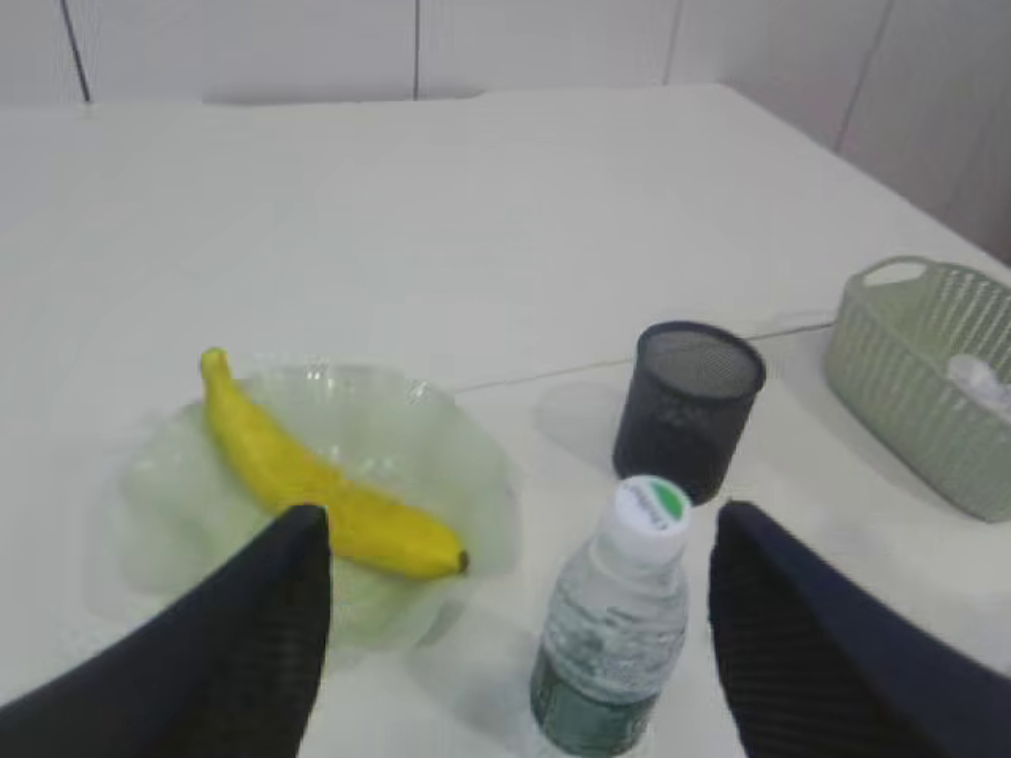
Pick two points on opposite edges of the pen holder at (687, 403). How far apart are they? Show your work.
Actual size ≈ 7.7 cm
Edge pixels: (630, 387), (743, 430)
Size in pixels = √((743 - 630)² + (430 - 387)²) = 121 px
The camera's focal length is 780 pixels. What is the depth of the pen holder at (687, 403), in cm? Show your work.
Depth = focal length · actual size / size in pixels = 780 · 7.7 / 121 = 49.6 cm
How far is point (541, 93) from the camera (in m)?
1.126
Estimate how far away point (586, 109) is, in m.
1.098
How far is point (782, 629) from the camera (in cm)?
9.2
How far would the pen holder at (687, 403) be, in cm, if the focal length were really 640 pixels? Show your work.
Depth = focal length · actual size / size in pixels = 640 · 7.7 / 121 = 40.7 cm
